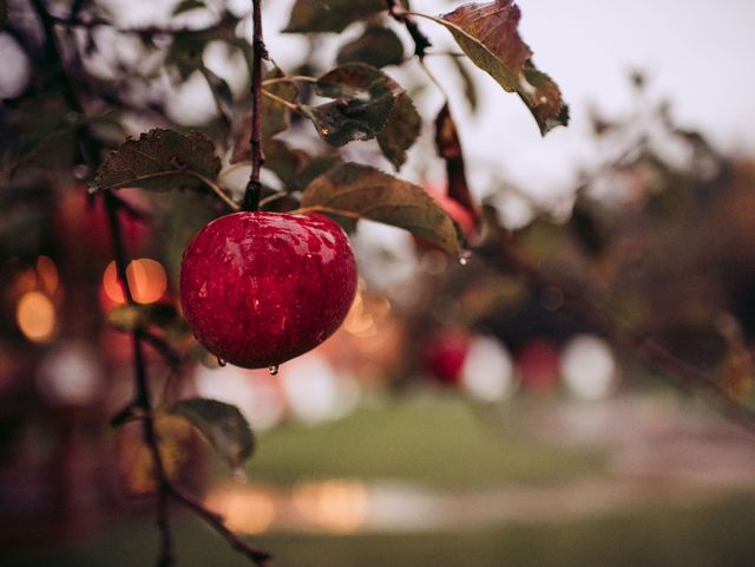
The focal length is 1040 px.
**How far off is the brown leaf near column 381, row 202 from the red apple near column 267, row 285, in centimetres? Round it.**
Roughly 6 cm.

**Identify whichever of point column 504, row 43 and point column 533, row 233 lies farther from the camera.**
Point column 533, row 233.

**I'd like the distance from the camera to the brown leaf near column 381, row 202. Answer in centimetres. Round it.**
Roughly 44 cm.

